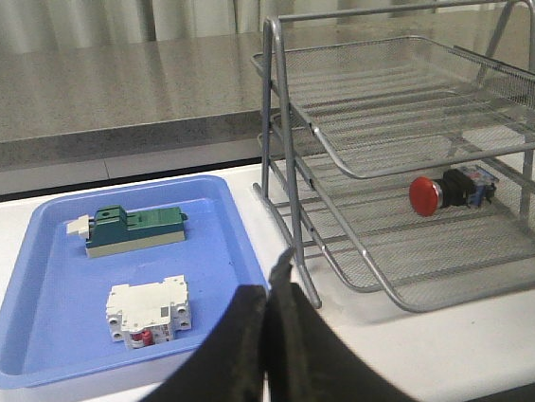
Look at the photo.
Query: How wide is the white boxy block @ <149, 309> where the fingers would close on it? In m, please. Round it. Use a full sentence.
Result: The estimated width of the white boxy block @ <149, 309> is 0.08 m.
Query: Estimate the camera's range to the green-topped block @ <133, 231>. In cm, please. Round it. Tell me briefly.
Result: The depth of the green-topped block @ <133, 231> is 57 cm.
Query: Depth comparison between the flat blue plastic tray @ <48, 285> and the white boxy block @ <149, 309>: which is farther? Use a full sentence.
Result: Between the flat blue plastic tray @ <48, 285> and the white boxy block @ <149, 309>, the object deeper in the scene is the flat blue plastic tray.
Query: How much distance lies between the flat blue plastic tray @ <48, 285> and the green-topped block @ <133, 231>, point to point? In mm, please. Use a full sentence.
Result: The distance separating the flat blue plastic tray @ <48, 285> and the green-topped block @ <133, 231> is roughly 110 mm.
